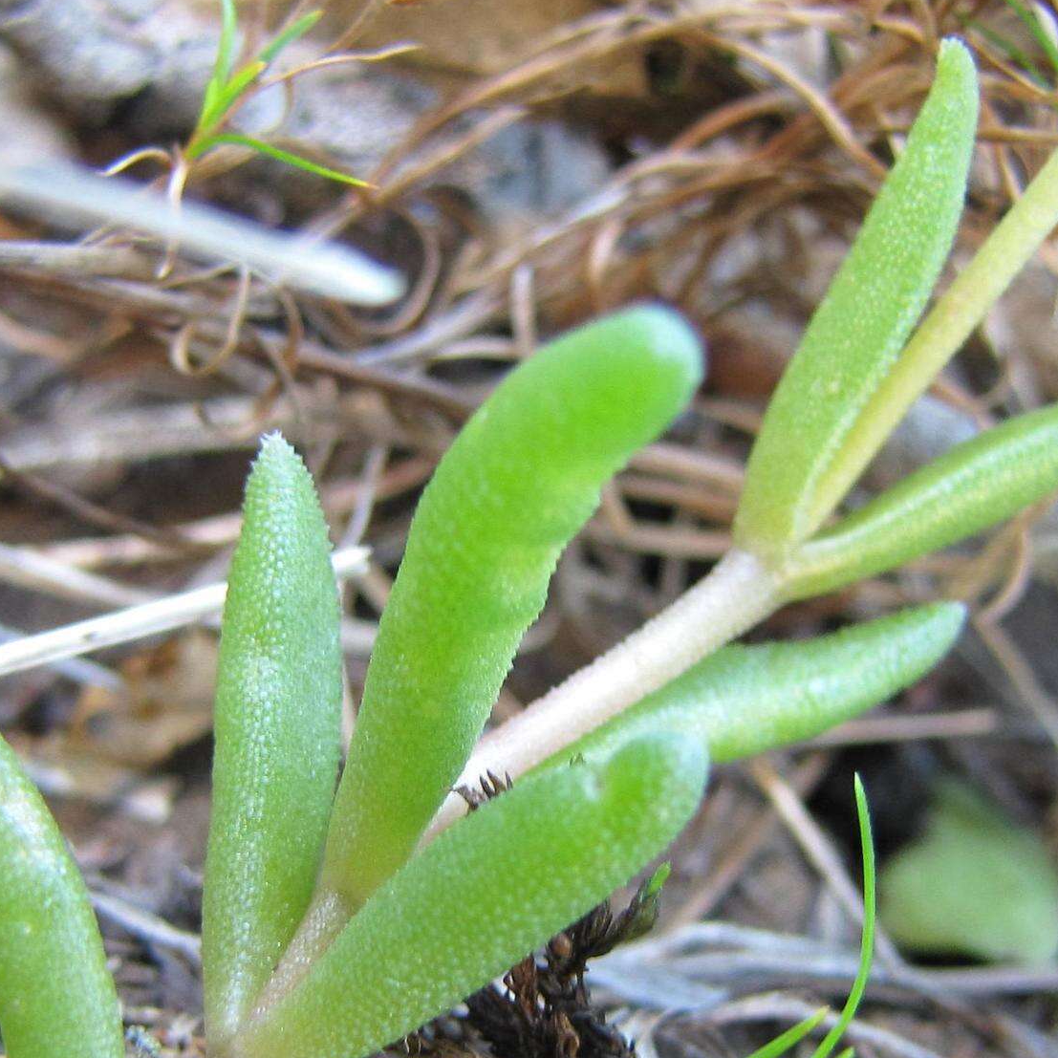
Tell me the distance from the viewpoint to the pale green stem at (626, 672). In mm, please. Format: JSON
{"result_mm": 64}
is the green succulent shoot at (453, 877) closer than 27 mm to the camera
Format: JSON
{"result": false}
Does the small green leaf on ground at (976, 885) sit beyond the 200 mm mark from the camera? Format: JSON
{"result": false}
Tell me the distance between the camera and the surface at (166, 410). In mm, please. Format: JSON
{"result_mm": 85}
Does the surface at (718, 414) appear deeper in the image than the fleshy green leaf at (34, 983)? Format: JSON
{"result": true}
Work out whether the surface at (901, 886) or the surface at (390, 1000) is the more distant one. Format: JSON
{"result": "surface at (901, 886)"}
What's the 3D distance the green succulent shoot at (453, 877) to the small green leaf on ground at (976, 885)? In mm, please. Format: JSON
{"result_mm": 41}
